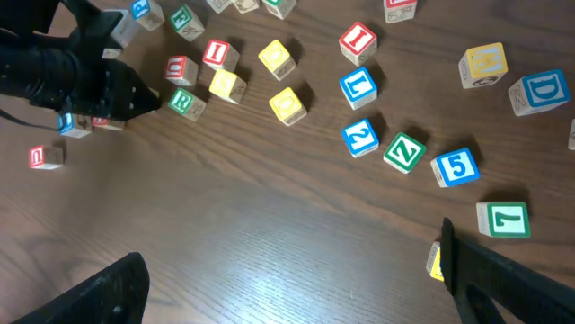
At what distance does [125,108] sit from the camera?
13.47 inches

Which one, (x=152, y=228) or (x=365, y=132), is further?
(x=152, y=228)

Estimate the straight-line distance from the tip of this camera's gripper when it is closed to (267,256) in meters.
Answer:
0.27

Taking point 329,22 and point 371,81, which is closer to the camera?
point 371,81

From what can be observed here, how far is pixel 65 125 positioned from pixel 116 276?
46.3 cm

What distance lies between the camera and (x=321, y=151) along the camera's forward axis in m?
0.34

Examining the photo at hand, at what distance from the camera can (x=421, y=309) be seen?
291 mm

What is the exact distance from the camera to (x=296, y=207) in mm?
343

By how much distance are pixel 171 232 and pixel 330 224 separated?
0.705 ft

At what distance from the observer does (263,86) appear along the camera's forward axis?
1.225 feet

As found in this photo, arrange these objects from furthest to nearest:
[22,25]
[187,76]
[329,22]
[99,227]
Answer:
[99,227] > [187,76] > [329,22] > [22,25]

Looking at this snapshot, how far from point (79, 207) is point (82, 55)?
0.833ft

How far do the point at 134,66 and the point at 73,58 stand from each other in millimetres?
155

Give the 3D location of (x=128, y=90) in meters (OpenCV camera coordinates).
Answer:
(-0.184, -0.083, 0.342)

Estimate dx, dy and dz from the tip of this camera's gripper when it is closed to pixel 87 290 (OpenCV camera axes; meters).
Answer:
(-0.046, -0.004, -0.027)

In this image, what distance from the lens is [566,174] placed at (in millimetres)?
269

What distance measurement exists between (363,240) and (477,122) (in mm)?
169

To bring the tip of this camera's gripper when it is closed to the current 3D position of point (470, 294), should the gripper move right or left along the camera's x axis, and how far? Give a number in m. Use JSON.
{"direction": "right", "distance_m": 0.052}

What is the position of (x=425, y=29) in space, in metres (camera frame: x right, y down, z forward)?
(0.157, -0.146, 0.321)

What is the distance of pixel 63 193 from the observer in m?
0.46

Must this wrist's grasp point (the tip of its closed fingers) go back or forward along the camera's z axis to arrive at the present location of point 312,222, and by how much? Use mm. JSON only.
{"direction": "forward", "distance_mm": 240}

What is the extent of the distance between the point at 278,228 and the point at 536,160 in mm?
270

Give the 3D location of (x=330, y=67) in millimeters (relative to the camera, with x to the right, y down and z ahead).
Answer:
(55, -112, 350)

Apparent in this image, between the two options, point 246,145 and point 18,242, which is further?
point 18,242

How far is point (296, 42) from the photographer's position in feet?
1.20

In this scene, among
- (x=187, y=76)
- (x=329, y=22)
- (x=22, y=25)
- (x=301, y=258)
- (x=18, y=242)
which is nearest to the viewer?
(x=22, y=25)

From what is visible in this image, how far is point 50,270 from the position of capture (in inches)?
17.74
